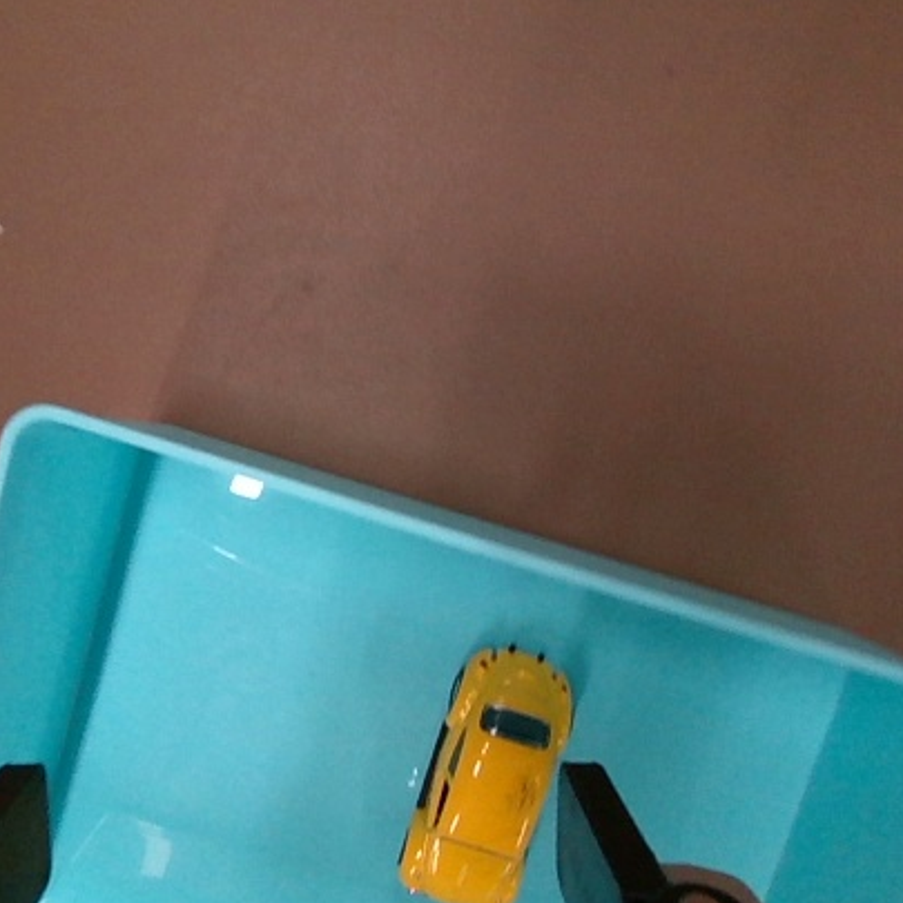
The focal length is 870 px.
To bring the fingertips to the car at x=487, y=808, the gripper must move 5 centimetres right, 7 centimetres down and 12 centimetres forward.
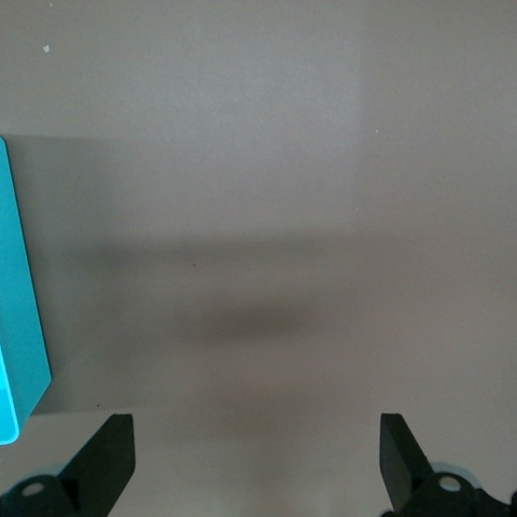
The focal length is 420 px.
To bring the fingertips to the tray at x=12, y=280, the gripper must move 27 centimetres left, 2 centimetres up and 27 centimetres forward.
